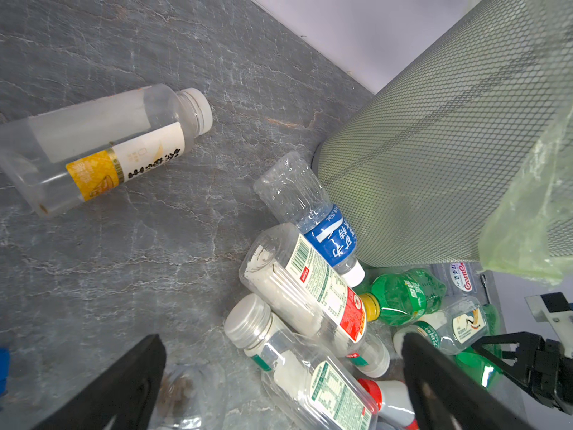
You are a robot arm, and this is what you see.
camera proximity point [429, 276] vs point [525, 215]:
Point [525, 215]
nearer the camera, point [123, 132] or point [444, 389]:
Point [444, 389]
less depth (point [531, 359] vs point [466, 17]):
Point [466, 17]
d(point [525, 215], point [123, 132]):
11.5 in
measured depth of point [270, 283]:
8.0 in
